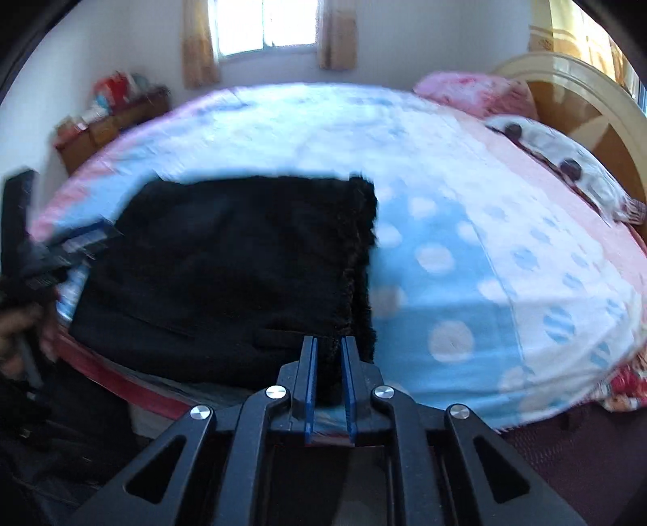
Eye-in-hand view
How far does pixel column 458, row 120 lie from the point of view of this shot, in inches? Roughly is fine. 25 in
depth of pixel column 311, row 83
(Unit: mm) 1731 mm
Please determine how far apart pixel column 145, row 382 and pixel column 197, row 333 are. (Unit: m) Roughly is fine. 0.06 m
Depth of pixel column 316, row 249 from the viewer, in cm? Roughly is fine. 17 cm
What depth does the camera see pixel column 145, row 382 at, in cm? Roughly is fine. 13 cm
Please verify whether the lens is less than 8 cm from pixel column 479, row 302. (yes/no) no
